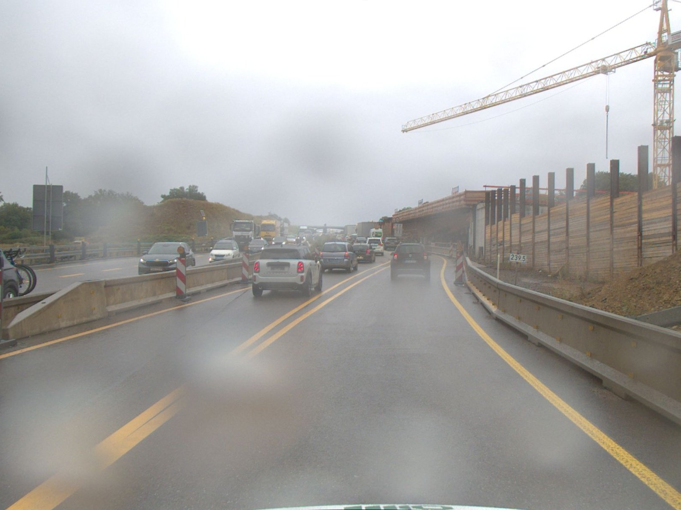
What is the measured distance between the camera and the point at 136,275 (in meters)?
19.7

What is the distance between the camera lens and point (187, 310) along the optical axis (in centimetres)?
1999

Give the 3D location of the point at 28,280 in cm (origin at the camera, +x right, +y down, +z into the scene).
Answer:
(-492, 38, 1100)

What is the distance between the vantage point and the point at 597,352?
884 cm

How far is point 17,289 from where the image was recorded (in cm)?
1085

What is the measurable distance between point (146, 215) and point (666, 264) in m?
14.0

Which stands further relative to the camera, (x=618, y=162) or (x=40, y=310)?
(x=618, y=162)

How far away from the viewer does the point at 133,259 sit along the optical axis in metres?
19.8

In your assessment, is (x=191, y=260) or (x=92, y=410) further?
(x=191, y=260)

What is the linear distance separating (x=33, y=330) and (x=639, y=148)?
28.9 metres

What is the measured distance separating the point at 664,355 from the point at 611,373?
4.00 ft

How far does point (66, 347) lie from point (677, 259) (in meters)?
13.9

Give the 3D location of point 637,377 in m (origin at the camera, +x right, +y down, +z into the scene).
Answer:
(3.11, 1.22, 7.10)

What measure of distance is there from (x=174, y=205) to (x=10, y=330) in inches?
372

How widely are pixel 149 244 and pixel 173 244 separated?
675 mm

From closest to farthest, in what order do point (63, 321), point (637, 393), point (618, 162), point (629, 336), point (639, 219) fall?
1. point (637, 393)
2. point (629, 336)
3. point (63, 321)
4. point (639, 219)
5. point (618, 162)

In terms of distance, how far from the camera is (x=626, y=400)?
23.6 ft

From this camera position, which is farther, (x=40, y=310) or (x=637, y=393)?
(x=40, y=310)

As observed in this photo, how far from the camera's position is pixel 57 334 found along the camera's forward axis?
436 inches

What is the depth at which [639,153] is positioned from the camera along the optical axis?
105 feet

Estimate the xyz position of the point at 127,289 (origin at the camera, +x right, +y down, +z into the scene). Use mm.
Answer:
(-5100, 793, 16643)

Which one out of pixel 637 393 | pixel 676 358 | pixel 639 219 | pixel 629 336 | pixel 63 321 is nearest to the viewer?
pixel 676 358

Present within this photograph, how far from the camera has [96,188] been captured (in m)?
11.4
